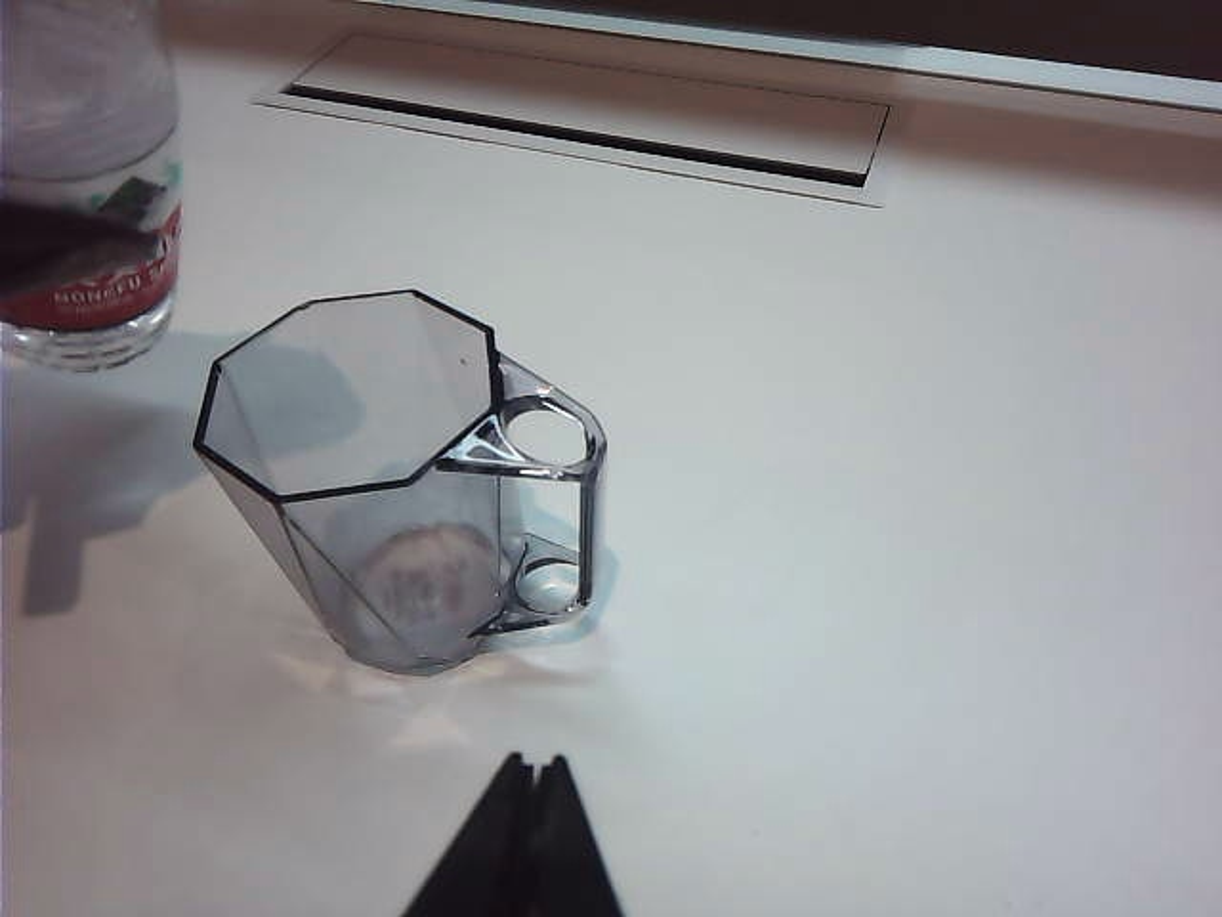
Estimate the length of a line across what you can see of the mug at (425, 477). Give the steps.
Actual span ≈ 12.0 cm
Edges: (302, 306), (533, 625)
Span in the image = sqrt((533 - 302)^2 + (625 - 306)^2) = 394 px
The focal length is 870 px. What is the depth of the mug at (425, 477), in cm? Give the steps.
Distance = focal length * actual span / span in the image = 870 * 12.0 / 394 = 26.5 cm
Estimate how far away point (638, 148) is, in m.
0.500
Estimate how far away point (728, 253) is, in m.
0.433
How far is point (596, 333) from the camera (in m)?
0.396
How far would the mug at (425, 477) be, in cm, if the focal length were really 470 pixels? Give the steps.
Distance = focal length * actual span / span in the image = 470 * 12.0 / 394 = 14.3 cm
